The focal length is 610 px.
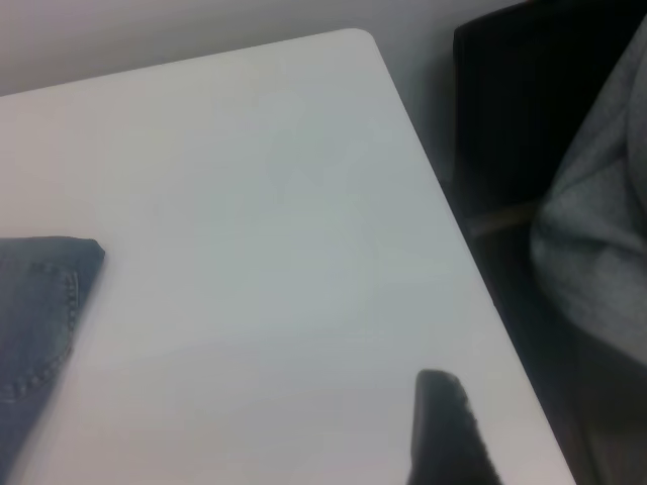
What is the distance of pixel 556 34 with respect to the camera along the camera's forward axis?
846mm

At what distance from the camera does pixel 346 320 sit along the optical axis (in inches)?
18.40

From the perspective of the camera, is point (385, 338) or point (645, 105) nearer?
point (385, 338)

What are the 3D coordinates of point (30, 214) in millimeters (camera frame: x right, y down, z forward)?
(-263, -31, 568)

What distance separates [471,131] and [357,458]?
0.649 m

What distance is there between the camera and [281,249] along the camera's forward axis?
1.691 feet

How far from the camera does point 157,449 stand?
420mm

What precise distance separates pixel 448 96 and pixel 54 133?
1.865ft

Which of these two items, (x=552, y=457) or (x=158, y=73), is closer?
(x=552, y=457)

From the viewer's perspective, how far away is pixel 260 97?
64.9cm

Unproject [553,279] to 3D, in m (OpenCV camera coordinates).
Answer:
(0.295, 0.039, 0.777)

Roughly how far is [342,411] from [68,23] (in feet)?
1.843

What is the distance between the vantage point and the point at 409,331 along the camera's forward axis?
1.498 ft

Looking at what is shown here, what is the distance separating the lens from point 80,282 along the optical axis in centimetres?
49.4

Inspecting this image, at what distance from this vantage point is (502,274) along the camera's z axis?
0.908 m

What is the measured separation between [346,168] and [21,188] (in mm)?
311

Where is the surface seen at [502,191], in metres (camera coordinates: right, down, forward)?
(0.309, -0.095, 1.031)

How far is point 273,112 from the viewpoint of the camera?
2.068 feet

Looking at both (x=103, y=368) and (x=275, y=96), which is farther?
(x=275, y=96)

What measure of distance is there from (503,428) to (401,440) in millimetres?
67

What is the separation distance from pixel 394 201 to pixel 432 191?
0.035 m
